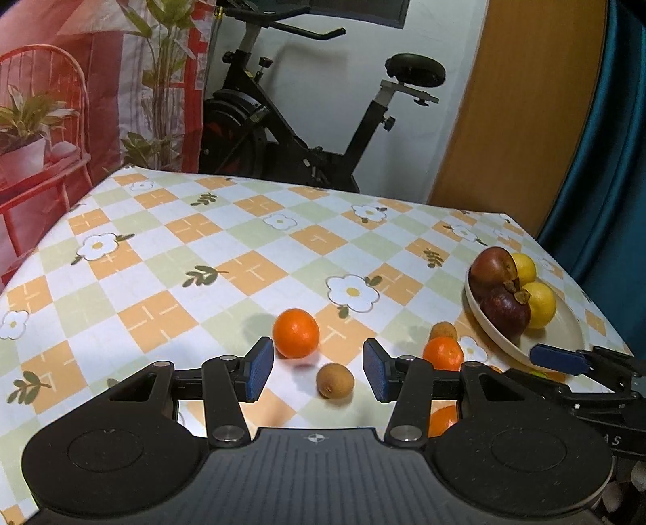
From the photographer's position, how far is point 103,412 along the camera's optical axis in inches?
2.25

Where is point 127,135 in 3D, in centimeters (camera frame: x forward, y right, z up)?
(72.7, -58.8, 42.0)

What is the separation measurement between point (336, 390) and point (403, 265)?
0.217m

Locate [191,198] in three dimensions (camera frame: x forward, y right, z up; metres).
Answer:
(0.409, -0.186, 0.108)

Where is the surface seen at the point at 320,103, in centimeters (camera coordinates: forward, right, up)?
(121.4, 1.0, 76.1)

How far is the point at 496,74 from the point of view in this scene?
488 millimetres

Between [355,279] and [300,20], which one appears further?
[300,20]

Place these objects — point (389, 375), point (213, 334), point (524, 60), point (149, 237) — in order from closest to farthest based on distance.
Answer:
point (389, 375)
point (213, 334)
point (149, 237)
point (524, 60)

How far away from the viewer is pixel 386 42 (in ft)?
3.189

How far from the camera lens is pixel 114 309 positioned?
0.746 ft

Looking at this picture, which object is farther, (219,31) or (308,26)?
(219,31)

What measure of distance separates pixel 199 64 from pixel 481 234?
1058mm

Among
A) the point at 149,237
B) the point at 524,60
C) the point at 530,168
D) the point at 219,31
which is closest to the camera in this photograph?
the point at 149,237

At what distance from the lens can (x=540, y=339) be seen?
0.965ft

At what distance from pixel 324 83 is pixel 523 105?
3.009ft

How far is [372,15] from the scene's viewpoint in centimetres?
95.1

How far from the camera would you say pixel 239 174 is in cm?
120.4

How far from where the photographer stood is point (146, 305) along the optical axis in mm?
243

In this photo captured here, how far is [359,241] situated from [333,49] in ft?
3.745

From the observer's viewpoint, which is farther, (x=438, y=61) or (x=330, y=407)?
(x=438, y=61)

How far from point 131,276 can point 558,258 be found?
914mm

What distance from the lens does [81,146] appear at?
0.583 m

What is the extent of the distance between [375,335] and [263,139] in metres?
1.044
